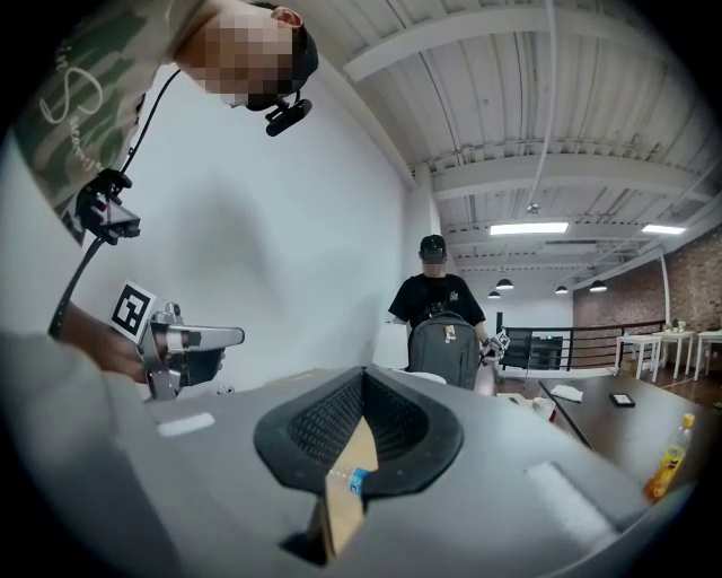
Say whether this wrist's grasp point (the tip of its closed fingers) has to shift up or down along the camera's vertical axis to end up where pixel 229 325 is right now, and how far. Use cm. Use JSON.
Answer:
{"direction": "down", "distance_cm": 7.4}

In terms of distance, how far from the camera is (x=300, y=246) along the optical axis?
2.281ft

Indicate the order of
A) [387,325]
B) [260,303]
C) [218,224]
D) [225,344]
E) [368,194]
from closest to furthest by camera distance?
[225,344]
[218,224]
[260,303]
[387,325]
[368,194]

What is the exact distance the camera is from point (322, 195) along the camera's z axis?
78.7cm

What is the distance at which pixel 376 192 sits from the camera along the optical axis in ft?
4.018

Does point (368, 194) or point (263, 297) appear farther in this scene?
point (368, 194)

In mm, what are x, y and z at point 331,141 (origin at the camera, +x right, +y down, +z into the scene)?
(-188, -856, 820)

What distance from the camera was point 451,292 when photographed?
1020mm

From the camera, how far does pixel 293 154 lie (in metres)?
0.633

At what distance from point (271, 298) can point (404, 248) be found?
4.561ft

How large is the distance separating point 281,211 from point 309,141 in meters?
0.455

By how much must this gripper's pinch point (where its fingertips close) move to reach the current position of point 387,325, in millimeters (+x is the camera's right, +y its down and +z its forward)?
(114, 117, 615)

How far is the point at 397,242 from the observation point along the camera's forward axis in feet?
5.018

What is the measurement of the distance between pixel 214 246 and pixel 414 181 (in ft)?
6.271

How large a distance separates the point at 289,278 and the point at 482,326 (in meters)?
1.110

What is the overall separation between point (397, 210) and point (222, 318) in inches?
62.63

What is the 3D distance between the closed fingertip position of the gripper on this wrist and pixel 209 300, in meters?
0.550

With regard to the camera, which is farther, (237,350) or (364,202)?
(364,202)

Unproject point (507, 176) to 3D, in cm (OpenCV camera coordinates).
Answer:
(159.8, -121.7, 135.1)

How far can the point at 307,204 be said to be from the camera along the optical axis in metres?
0.717

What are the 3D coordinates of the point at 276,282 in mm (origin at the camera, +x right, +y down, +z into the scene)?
(-327, -14, 608)

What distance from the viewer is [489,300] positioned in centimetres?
504.2

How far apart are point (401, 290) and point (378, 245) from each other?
0.370 m

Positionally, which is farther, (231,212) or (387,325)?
(387,325)

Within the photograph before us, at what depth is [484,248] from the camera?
13.169ft

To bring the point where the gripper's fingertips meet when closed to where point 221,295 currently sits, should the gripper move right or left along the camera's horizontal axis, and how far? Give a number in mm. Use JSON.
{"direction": "left", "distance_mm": 435}

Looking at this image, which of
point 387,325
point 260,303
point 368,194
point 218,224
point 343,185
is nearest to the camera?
point 218,224
